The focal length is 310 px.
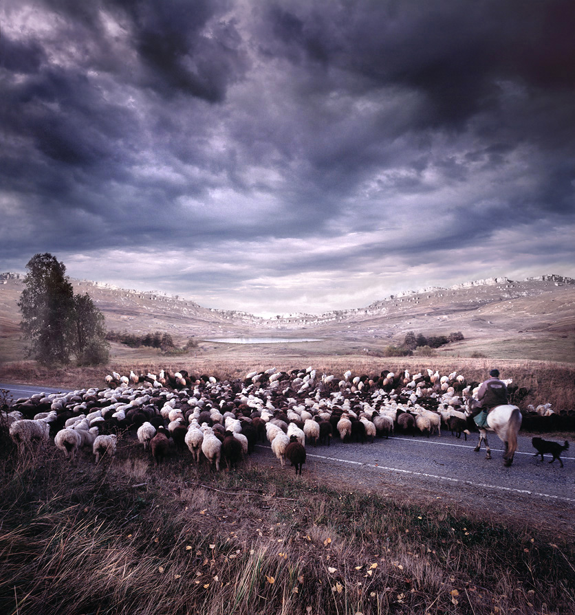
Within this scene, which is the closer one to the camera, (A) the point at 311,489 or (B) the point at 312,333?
(A) the point at 311,489

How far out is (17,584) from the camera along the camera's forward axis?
283 centimetres

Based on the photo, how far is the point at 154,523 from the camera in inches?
189

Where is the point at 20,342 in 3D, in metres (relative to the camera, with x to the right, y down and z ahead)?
(-22.93, 3.01, 26.27)

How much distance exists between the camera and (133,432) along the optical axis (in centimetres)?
1291

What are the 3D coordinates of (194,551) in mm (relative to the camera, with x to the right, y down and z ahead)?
(-1299, 3427, 4297)

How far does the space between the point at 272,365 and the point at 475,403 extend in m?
20.8

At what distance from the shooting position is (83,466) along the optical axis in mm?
7500

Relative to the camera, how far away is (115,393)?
57.3ft

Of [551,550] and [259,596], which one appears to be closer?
[259,596]

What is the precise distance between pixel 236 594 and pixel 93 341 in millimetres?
30290

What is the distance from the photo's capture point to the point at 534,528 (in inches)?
234

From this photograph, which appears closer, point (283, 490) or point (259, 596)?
point (259, 596)

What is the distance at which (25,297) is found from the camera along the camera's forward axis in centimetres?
2642

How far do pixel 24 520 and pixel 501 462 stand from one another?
12018 millimetres

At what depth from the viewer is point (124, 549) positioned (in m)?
3.82

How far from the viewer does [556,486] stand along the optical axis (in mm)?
8078

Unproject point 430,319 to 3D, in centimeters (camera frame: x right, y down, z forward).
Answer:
(2072, 179, 4422)

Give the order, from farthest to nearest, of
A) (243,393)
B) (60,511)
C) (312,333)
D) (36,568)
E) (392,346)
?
1. (312,333)
2. (392,346)
3. (243,393)
4. (60,511)
5. (36,568)

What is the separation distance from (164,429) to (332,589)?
882 centimetres

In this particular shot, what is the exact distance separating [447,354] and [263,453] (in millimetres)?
26433

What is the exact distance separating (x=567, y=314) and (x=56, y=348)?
4166 centimetres

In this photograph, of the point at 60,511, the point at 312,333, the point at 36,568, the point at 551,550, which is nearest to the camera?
the point at 36,568
